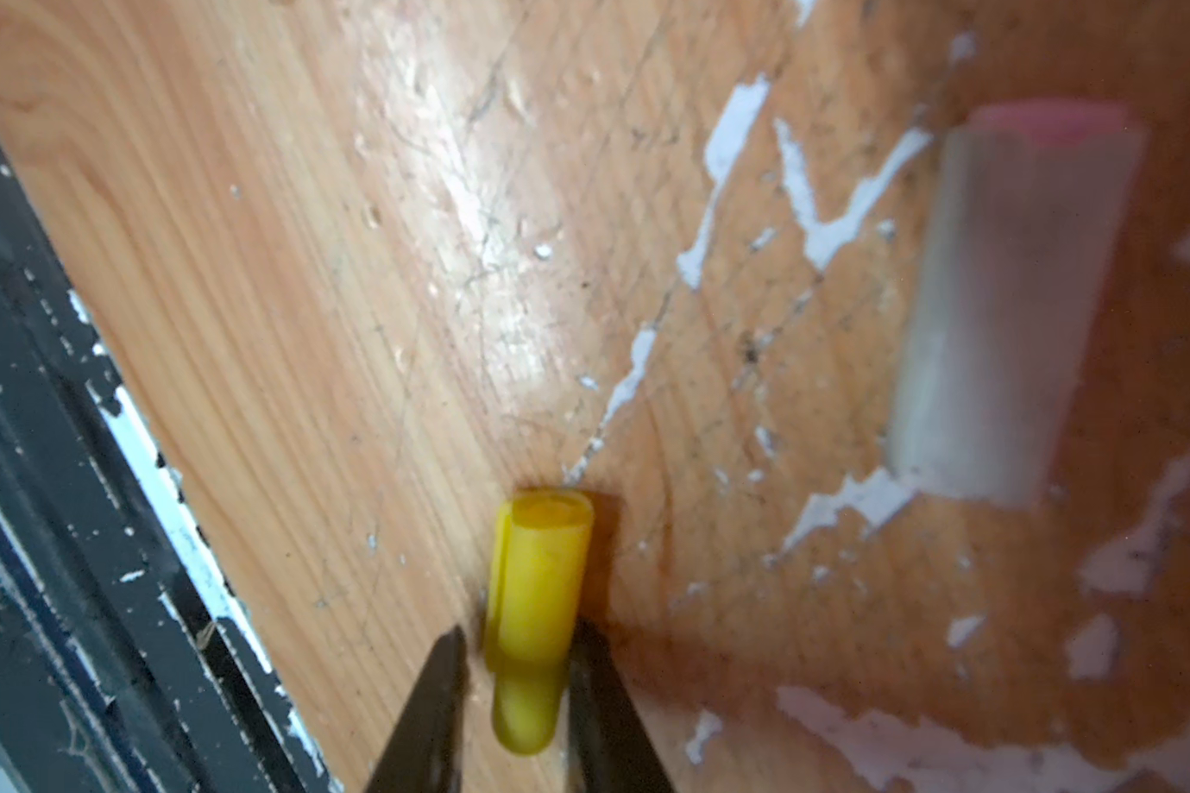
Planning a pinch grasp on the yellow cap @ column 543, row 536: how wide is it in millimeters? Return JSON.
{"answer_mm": 13}
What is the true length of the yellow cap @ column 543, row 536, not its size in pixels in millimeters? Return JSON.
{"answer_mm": 40}
